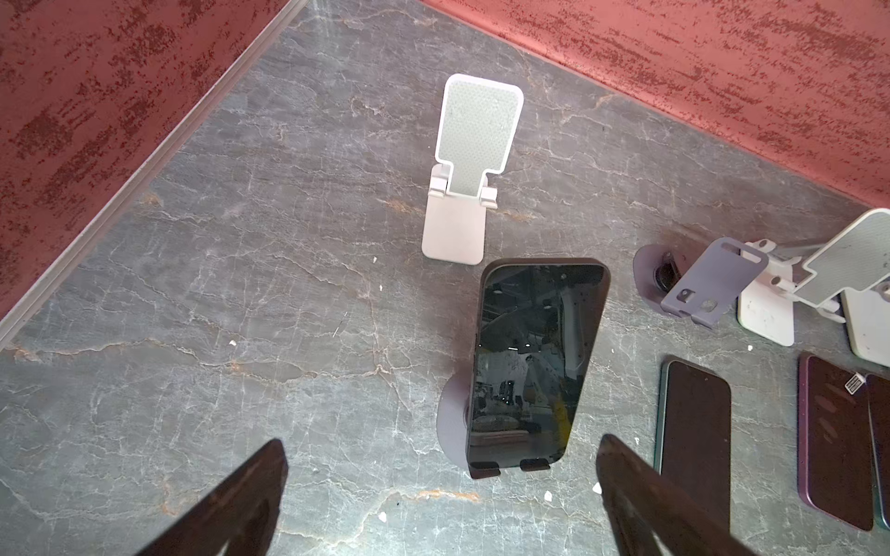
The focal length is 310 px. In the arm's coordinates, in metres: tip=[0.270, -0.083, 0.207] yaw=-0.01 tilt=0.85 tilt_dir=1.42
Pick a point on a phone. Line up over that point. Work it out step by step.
Phone: at (534, 367)
Where the gripper would land: (406, 419)
Offset right in the picture ≈ 0.068 m
Offset up in the picture ≈ 0.032 m
Picture right, in the arm's axes = (cos(yaw), sin(yaw)) = (cos(-0.01), sin(-0.01)) = (1.000, -0.010)
Picture up, in the arm's axes = (-sin(yaw), cos(yaw)) = (0.010, 1.000)
Move = offset right · picture right + offset up · picture up = 0.068 · (1.000, -0.010) + 0.032 · (0.010, 1.000) = (0.068, 0.031) m
Goal = tip + move = (0.270, -0.083) + (0.068, 0.031) = (0.338, -0.052) m
Distance to move = √(0.068² + 0.031²) = 0.075 m
Lined up before moving (within 0.02 m)? 0.075 ≥ 0.02, so no
